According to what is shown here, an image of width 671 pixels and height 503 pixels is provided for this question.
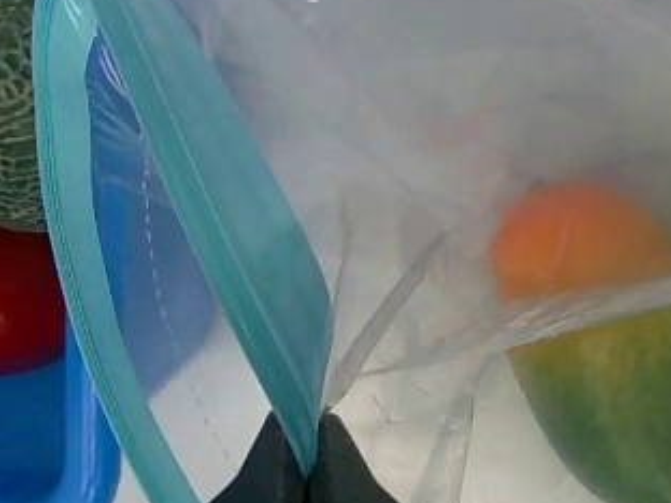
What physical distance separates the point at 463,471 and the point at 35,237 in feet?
0.620

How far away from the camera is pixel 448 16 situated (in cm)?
31.1

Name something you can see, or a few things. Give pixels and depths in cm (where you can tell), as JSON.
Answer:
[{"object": "mango", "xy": [620, 355], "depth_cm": 27.3}, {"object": "zipper", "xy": [201, 183]}, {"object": "zip-top bag", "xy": [588, 33], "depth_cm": 29.5}]

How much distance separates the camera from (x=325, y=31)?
0.323m

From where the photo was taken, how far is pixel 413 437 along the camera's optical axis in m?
0.318

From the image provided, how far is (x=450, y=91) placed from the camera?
30.8cm

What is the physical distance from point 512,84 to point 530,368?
9.9cm

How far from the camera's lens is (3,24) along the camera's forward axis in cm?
24.5

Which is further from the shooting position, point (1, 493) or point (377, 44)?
point (377, 44)

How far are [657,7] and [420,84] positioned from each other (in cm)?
8.2

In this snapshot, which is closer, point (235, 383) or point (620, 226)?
point (620, 226)

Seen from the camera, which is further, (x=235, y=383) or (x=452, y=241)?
(x=235, y=383)

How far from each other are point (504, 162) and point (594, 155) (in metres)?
0.030

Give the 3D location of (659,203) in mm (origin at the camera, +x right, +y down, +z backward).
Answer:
(106, -16, -279)

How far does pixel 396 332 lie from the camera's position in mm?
302

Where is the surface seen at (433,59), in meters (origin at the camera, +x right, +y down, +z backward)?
(0.035, -0.069, -0.312)

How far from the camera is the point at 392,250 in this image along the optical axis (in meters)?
0.303

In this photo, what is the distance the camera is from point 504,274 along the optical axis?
285 millimetres
